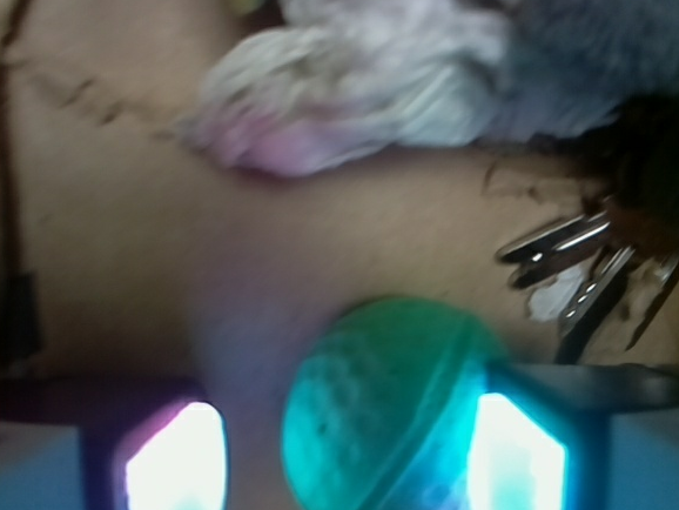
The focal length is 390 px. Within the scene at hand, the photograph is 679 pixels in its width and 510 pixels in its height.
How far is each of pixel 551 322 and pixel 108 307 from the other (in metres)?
0.09

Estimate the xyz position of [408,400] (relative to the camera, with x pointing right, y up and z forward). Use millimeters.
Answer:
(11, -23, 60)

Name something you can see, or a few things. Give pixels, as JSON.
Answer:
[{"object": "green ball", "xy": [380, 424]}]

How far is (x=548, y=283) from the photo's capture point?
7.9 cm

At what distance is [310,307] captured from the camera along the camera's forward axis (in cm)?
7.1

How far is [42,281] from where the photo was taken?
0.06 metres

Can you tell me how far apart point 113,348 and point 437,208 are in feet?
0.21

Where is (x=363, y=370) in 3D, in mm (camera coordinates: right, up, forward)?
(4, -19, 63)

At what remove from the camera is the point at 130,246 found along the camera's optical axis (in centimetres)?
6.3

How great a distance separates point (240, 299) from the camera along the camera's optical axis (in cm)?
6.8

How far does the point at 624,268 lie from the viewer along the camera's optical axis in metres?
0.08

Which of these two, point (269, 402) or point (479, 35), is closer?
point (479, 35)

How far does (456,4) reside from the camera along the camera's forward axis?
0.04 m

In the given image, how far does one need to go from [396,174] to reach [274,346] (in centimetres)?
3.8

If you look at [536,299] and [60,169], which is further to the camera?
[536,299]

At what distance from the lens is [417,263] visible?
0.241 feet
